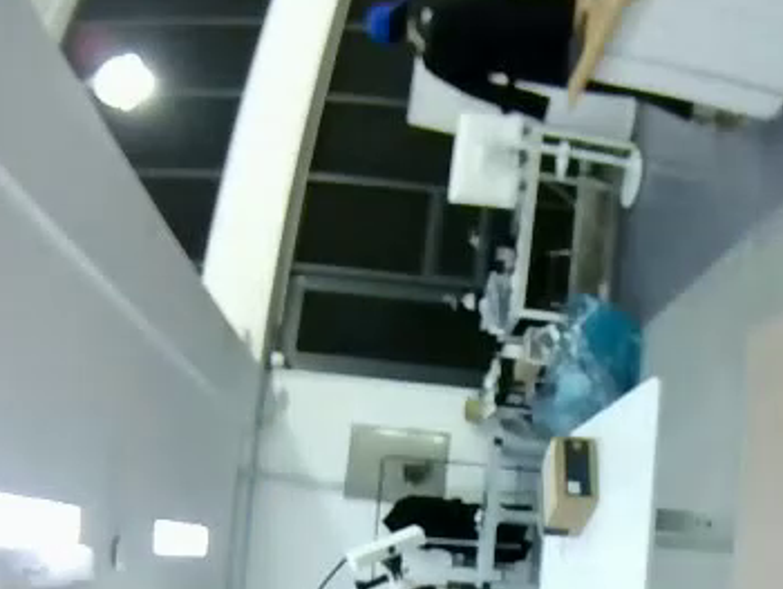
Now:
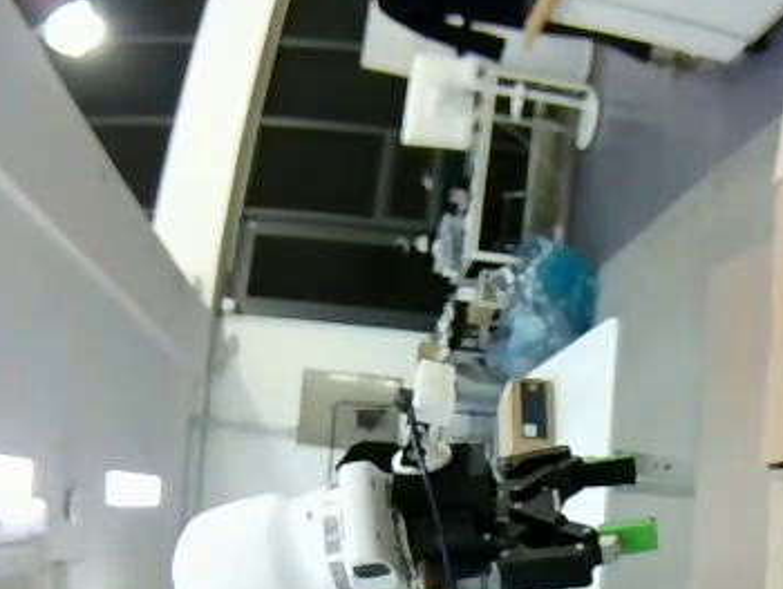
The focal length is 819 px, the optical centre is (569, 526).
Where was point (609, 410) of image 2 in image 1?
[651, 469]
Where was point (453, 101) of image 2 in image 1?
[499, 160]
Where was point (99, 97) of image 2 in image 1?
[148, 149]
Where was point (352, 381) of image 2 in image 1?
[399, 436]
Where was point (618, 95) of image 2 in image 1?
[661, 153]
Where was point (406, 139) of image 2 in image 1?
[453, 197]
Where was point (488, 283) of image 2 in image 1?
[534, 340]
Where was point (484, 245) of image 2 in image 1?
[530, 303]
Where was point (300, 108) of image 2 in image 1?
[348, 165]
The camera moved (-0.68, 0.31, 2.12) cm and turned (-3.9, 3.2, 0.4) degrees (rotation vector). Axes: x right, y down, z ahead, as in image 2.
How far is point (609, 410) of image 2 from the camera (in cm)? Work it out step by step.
Match in image 1: (651, 469)
Lens distortion: small
Without the rotation = (651, 469) rotated by (3.9, -3.2, -0.4) degrees = (605, 413)
Shift in x = 605 - 609 = -4 px, too small to triangulate
Depth ≈ 163.0 cm
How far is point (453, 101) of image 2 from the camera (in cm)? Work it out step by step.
Match in image 1: (499, 160)
Lens distortion: too large to triangulate
Depth ≈ 424.8 cm
